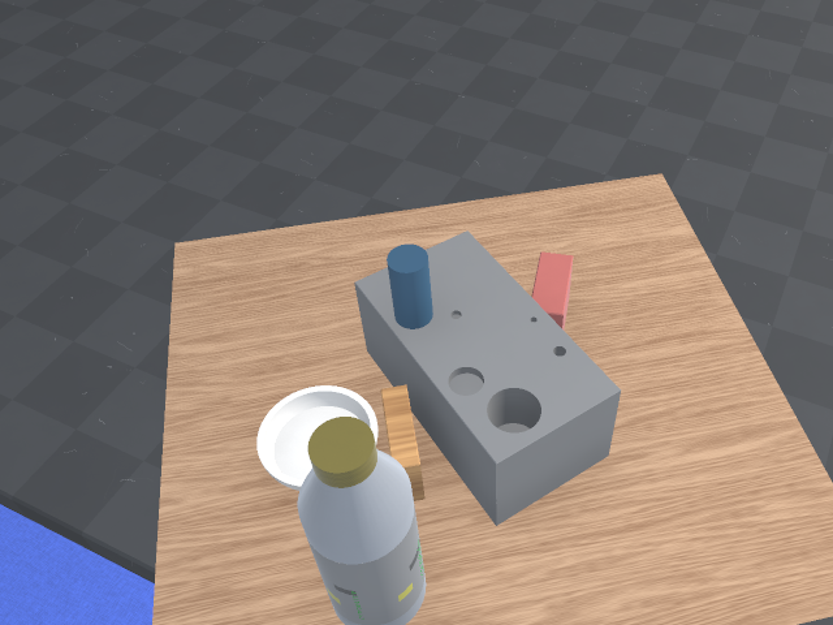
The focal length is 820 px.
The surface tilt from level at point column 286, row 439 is 0 deg.
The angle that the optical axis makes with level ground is 48 deg.
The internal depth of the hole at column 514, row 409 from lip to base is 3.8 cm.
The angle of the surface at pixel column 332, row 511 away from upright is 26 deg.
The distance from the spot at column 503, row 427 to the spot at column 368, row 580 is 14.0 cm.
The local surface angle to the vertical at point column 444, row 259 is 90 deg.
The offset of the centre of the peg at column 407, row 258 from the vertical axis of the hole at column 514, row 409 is 9.9 cm.
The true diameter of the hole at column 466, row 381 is 2.2 cm.
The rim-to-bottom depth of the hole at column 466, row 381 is 0.7 cm.
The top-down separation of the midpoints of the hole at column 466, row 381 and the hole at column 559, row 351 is 6.2 cm.
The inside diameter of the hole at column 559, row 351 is 0.8 cm.
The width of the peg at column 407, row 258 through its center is 2.5 cm.
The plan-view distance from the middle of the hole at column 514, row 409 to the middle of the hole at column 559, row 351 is 5.3 cm.
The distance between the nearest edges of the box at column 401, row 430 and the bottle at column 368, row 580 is 2.7 cm.
